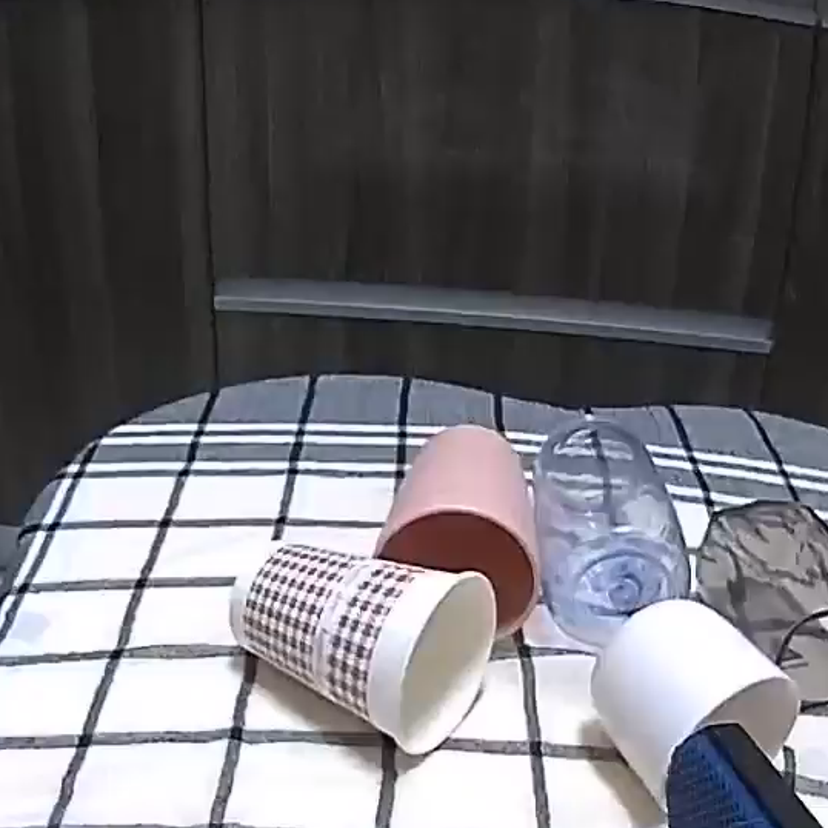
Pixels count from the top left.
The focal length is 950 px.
Which way do you tap the white cup at (x=677, y=667), right or left in this view, to close the gap between it and the pink cup at (x=464, y=513)? left
If the photo were rotated 90 degrees clockwise, which would be further right: the checked paper cup at (x=387, y=639) or the pink cup at (x=464, y=513)? the pink cup
If pixels are streamed from the bottom row upward, does the checked paper cup at (x=387, y=639) arrive after the pink cup at (x=464, y=513)? no
